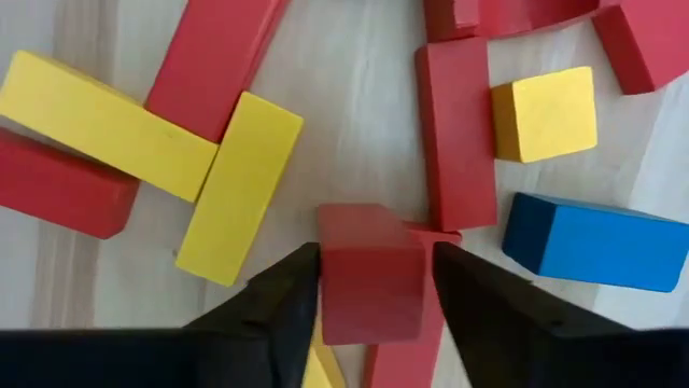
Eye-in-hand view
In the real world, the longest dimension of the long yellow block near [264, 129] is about 7 cm.
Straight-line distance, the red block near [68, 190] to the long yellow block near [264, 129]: 8 cm.
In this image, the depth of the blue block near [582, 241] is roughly 14 cm.
